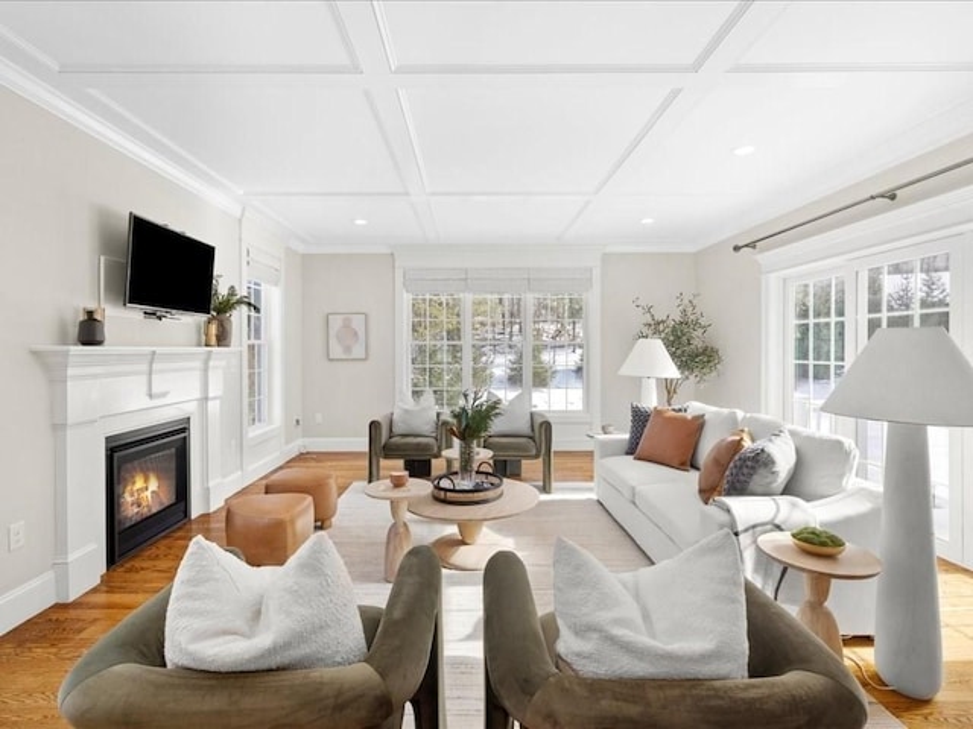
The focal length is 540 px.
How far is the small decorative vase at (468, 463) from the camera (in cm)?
337.1
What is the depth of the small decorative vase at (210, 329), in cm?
418.8
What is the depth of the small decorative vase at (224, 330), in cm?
428.9
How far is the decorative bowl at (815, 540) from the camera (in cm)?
199.7
